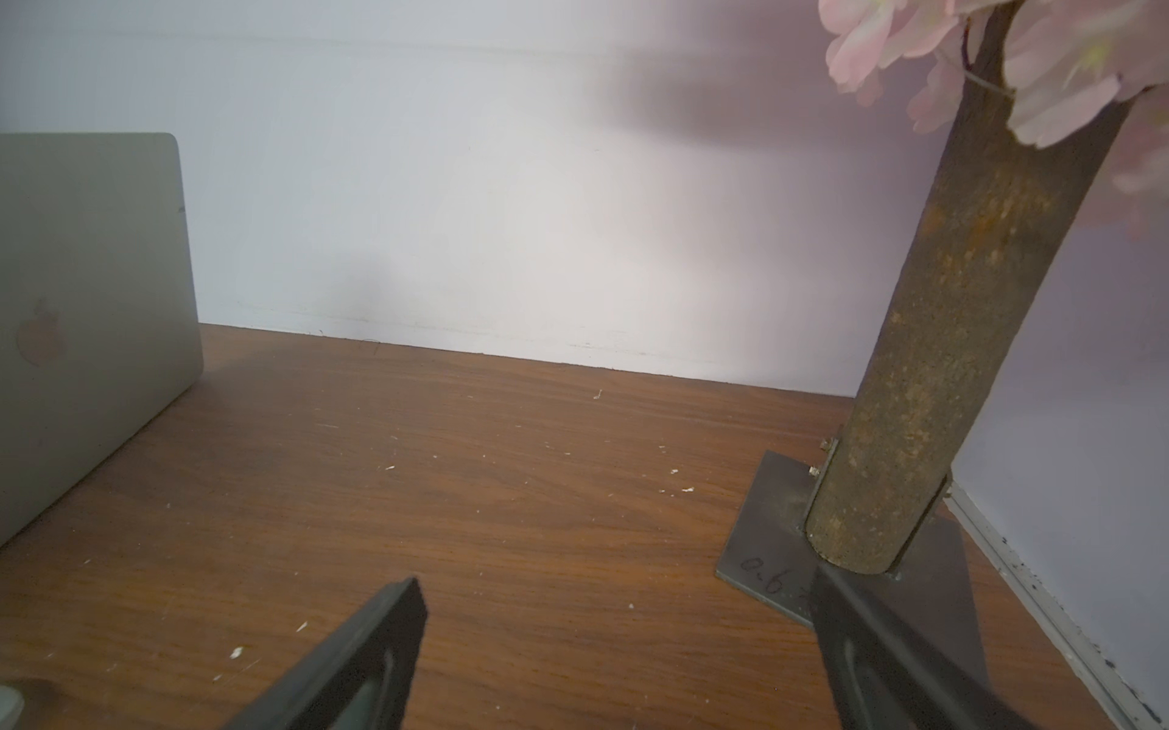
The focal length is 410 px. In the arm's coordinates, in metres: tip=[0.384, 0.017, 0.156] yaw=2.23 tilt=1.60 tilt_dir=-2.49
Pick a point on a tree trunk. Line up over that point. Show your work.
Tree trunk: at (948, 317)
Where the gripper would land: below the picture
Gap right in the picture ≈ 0.168 m
Gap up in the picture ≈ 0.127 m
Picture right, in the arm's axes = (cos(yaw), sin(yaw)) = (cos(2.23), sin(2.23)) = (-0.612, 0.790)
Picture up, in the arm's axes = (-sin(yaw), cos(yaw)) = (-0.790, -0.612)
Move = gap right · picture right + gap up · picture up = 0.168 · (-0.612, 0.790) + 0.127 · (-0.790, -0.612) = (-0.203, 0.055) m
New position = tip + move = (0.384, 0.017) + (-0.203, 0.055) = (0.181, 0.072) m
Length of the move = √((-0.203)² + 0.055²) = 0.210 m
Lined up already (within 0.02 m)? 0.210 ≥ 0.02, so no
